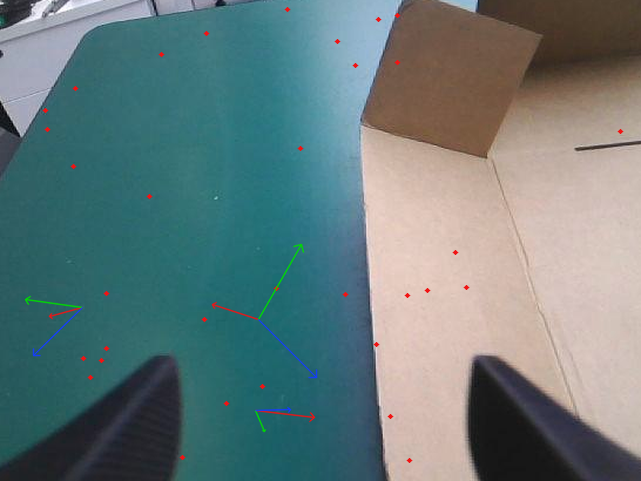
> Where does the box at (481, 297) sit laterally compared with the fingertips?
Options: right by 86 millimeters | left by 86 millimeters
right by 86 millimeters
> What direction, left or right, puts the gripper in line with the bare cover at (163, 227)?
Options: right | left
left
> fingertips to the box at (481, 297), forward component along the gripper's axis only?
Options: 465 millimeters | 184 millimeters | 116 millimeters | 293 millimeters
184 millimeters
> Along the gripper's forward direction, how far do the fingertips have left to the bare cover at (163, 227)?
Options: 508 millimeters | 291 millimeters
291 millimeters
